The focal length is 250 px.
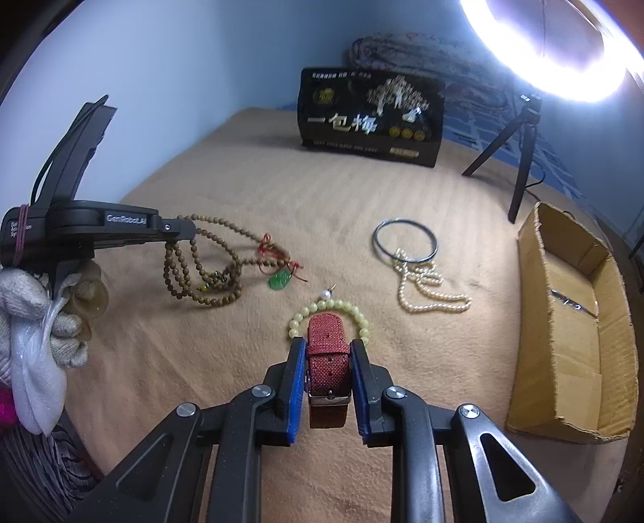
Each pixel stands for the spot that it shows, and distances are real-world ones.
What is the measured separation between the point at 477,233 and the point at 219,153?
0.47m

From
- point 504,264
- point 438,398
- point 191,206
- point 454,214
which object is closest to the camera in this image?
point 438,398

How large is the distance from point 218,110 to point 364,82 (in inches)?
15.93

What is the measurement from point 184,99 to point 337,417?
0.64m

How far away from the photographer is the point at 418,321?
201 millimetres

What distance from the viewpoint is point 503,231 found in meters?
0.27

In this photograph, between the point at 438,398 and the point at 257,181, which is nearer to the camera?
the point at 438,398

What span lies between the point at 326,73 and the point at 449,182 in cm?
26.7

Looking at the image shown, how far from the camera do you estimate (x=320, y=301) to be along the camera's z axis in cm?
21.4

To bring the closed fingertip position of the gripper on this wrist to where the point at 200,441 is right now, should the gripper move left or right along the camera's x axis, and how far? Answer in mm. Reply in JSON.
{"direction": "left", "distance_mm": 40}

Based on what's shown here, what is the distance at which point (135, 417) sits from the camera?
154 mm

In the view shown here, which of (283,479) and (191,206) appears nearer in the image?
(283,479)

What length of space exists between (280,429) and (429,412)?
47 mm

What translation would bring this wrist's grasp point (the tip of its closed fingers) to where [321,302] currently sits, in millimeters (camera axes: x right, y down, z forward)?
(-4, -17, 84)

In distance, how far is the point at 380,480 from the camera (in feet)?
0.42

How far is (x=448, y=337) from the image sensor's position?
7.50 inches

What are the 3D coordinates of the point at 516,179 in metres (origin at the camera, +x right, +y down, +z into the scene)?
(0.392, -0.205, 0.361)

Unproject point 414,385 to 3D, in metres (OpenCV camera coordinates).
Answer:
(0.070, 0.082, 0.170)

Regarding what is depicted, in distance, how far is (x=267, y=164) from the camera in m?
0.37

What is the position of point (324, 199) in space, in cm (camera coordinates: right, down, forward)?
(0.1, -10.2, 30.4)

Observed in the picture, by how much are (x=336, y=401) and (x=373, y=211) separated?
238mm

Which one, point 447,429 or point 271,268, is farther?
point 271,268

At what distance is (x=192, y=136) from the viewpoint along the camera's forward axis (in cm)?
46.4

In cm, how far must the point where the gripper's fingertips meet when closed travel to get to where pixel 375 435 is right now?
6.7

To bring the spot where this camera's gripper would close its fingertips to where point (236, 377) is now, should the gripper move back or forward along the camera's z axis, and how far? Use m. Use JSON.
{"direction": "forward", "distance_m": 0.051}

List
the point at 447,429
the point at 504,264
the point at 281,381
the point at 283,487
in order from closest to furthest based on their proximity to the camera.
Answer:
the point at 447,429 → the point at 281,381 → the point at 283,487 → the point at 504,264

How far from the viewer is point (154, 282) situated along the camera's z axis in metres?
0.24
